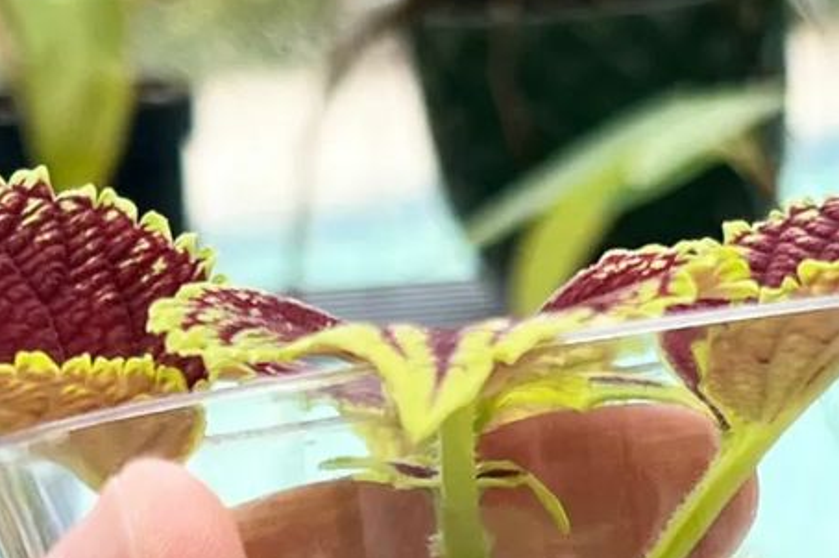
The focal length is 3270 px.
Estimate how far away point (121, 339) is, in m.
0.749
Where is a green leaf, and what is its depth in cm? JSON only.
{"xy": [616, 180], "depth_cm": 105.5}
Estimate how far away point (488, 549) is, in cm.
73.2
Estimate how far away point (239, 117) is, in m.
1.431
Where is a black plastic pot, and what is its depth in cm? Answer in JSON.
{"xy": [588, 84], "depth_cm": 126.3}
